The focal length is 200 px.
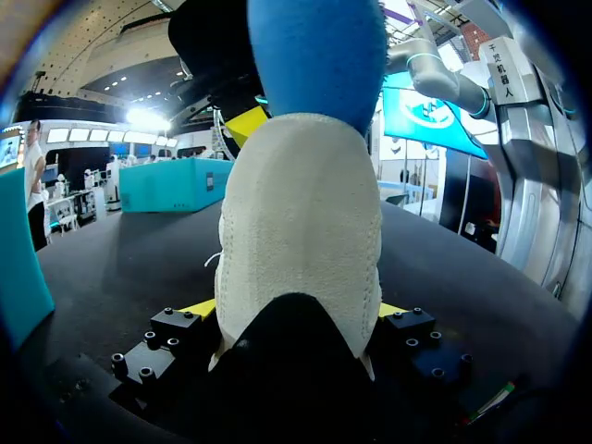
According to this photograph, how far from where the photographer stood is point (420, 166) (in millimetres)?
2990

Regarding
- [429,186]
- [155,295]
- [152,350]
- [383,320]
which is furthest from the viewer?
[429,186]

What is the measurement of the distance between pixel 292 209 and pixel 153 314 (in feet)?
0.475

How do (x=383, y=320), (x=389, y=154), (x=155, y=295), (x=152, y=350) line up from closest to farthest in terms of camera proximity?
(x=152, y=350) → (x=383, y=320) → (x=155, y=295) → (x=389, y=154)

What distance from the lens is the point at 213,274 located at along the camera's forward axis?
0.192 meters

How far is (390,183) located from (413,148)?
1.797 m

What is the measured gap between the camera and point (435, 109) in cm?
102.8

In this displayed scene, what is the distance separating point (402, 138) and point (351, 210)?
5.019ft

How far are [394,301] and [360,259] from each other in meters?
0.119

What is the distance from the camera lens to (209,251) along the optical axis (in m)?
0.245

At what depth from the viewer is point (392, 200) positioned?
3.326 feet

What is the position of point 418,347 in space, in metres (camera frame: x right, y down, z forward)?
(0.049, 0.048, 0.055)

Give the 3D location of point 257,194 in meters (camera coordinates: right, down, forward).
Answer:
(-0.014, -0.012, 0.072)

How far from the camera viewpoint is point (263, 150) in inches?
2.82

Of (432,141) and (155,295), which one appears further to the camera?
(432,141)

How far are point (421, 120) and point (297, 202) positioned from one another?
1.629 meters

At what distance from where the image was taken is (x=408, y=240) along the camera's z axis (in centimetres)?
31.1

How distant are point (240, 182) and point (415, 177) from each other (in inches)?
156.96

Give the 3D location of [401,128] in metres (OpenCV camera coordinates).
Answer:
(0.805, -0.737, 1.167)

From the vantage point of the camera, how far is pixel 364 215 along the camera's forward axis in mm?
72

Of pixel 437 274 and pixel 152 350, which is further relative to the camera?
pixel 437 274

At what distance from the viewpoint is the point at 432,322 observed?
66 mm

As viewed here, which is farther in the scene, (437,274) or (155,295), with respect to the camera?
(437,274)
